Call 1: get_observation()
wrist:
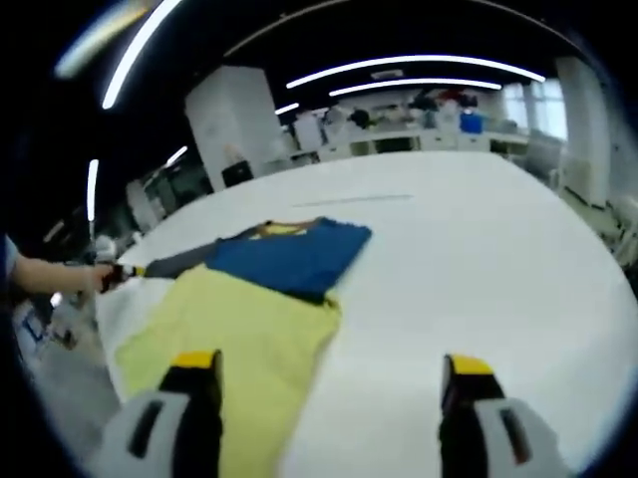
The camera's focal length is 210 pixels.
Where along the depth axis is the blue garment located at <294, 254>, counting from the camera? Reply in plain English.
Depth: 309 mm.
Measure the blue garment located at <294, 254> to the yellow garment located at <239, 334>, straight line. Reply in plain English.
Just about 144 mm.
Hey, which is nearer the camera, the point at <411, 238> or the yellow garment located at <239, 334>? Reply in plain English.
The yellow garment located at <239, 334> is the nearer one.
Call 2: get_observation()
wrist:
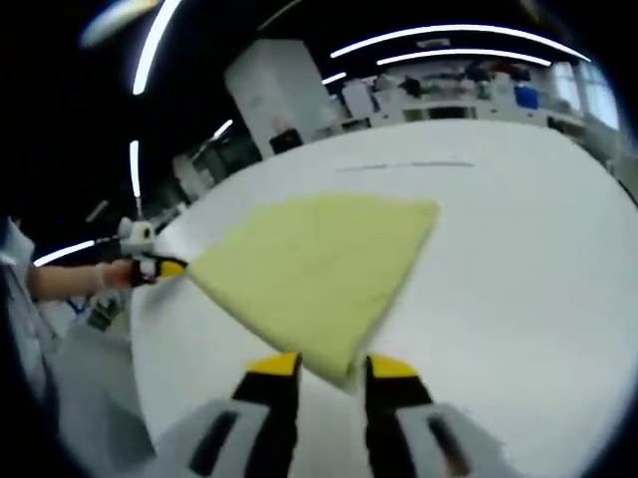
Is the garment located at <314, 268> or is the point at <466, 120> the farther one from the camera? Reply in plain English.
I think the point at <466, 120>.
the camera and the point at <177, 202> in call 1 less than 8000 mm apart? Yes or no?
Yes
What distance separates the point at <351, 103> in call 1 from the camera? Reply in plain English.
Looks like 5146 mm.
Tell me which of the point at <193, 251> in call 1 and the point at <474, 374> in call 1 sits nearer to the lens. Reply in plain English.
Looks like the point at <474, 374> in call 1.
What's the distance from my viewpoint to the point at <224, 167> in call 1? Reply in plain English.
Close to 2563 mm.
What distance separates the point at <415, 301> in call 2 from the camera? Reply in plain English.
Looks like 146 mm.
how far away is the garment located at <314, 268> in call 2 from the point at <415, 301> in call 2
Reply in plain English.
Roughly 105 mm in a straight line.
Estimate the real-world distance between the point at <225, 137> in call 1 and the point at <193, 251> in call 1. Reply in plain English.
It comes to 2667 mm.
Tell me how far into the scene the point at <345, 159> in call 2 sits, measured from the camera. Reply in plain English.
That's 526 mm.
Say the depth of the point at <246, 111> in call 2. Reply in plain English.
Depth: 2399 mm.
